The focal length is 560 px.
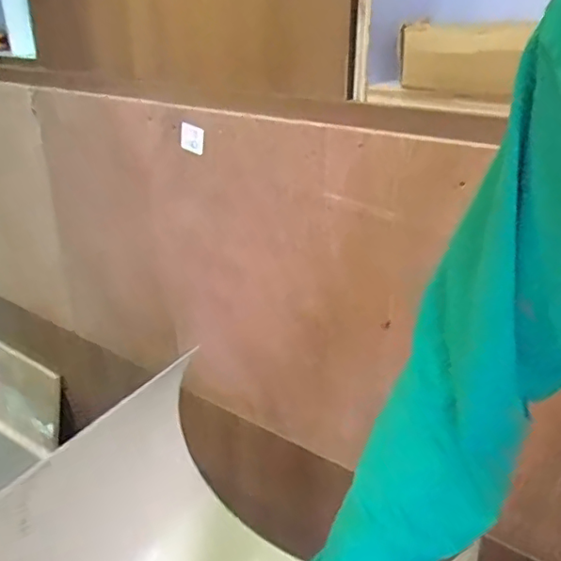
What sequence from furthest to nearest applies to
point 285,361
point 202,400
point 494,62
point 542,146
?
1. point 202,400
2. point 285,361
3. point 494,62
4. point 542,146

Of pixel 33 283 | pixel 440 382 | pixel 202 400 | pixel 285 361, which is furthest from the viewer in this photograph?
pixel 33 283

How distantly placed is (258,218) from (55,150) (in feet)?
1.405

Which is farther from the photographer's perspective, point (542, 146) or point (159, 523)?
point (159, 523)

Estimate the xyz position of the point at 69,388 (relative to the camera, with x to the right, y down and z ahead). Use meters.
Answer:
(-0.566, 0.289, 1.493)

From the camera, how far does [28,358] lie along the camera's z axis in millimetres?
1481

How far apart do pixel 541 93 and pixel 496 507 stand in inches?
11.16

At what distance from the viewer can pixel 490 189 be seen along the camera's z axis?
1.042 ft

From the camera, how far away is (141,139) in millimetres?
921

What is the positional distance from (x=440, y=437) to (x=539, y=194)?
0.624 feet

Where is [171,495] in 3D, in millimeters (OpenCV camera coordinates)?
(-120, 238, 617)

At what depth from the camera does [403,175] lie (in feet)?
2.278

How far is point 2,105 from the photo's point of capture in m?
1.053

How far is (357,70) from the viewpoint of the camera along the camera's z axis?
69.5 cm

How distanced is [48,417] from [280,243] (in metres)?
0.975

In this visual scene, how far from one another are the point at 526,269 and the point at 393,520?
212 millimetres

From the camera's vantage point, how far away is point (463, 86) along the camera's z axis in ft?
2.023

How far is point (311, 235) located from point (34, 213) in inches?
31.13

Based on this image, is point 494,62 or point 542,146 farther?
point 494,62

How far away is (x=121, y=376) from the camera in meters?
1.551

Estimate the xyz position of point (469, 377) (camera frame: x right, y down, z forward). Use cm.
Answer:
(12.2, 6.3, 36.0)

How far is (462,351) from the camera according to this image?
1.175 feet

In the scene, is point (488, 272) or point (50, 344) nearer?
point (488, 272)
